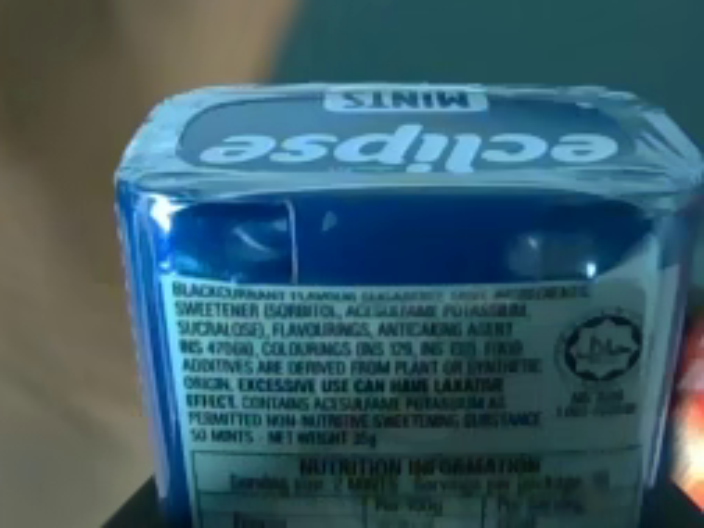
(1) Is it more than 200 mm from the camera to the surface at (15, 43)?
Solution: Yes.
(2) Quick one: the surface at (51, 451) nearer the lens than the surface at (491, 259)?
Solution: No.
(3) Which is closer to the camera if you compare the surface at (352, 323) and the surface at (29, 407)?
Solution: the surface at (352, 323)
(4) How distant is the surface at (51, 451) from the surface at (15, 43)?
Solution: Straight line: 171 mm.
